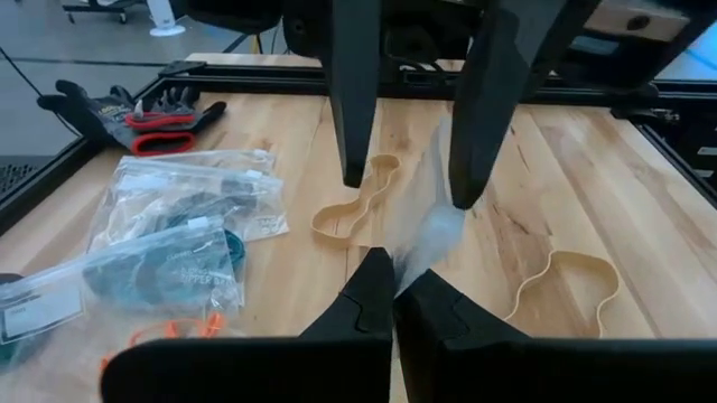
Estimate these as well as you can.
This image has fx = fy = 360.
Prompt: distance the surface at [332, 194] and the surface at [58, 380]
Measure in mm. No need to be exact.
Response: 272 millimeters.

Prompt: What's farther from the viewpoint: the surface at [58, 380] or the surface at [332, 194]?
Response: The surface at [332, 194].

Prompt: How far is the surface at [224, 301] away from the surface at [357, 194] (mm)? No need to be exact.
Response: 186 millimeters.

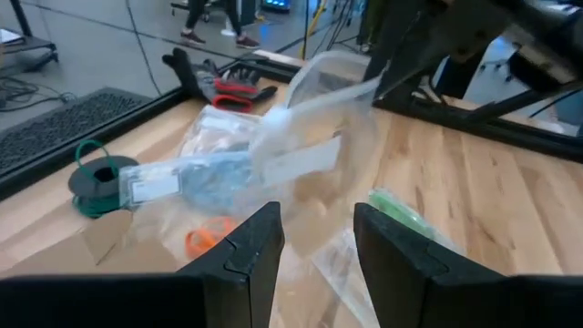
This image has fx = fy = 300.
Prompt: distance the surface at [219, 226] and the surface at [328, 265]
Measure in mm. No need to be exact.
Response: 123 millimeters.

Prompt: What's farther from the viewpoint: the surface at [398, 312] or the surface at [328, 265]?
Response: The surface at [328, 265].

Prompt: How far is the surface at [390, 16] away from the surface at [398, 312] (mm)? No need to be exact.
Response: 160 millimeters.

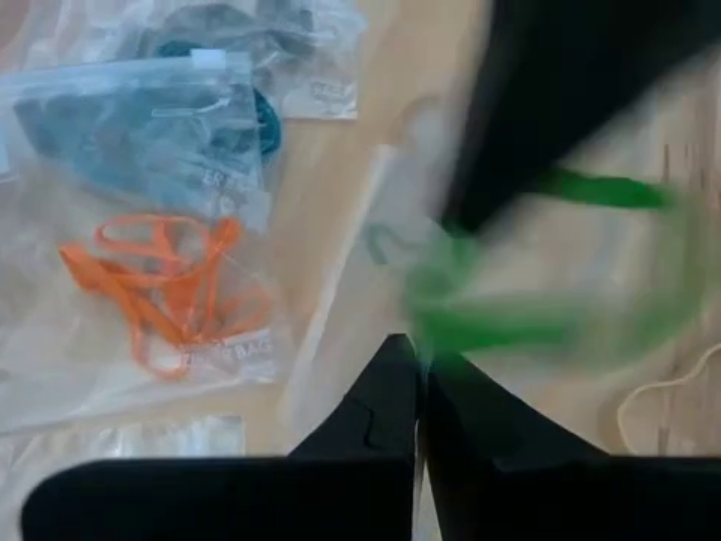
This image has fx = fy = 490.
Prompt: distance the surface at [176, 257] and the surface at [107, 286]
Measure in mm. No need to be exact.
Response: 33 millimeters.

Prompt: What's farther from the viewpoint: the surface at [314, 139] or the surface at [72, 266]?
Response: The surface at [314, 139].

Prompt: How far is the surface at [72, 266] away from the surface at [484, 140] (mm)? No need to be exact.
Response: 209 millimeters.

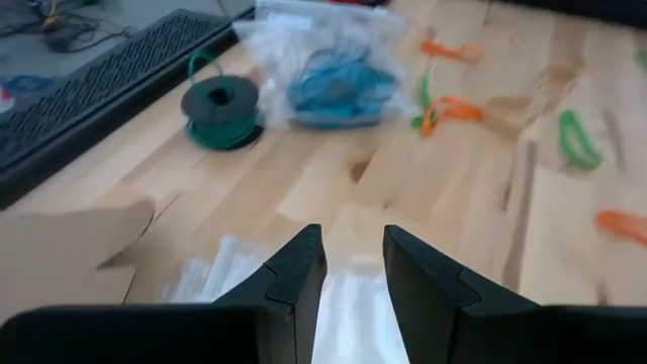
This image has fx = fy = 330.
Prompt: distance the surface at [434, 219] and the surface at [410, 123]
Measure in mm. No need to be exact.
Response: 112 millimeters.

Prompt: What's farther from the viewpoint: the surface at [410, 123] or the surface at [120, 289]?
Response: The surface at [410, 123].

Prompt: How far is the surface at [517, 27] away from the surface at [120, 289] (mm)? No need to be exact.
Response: 555 millimeters.

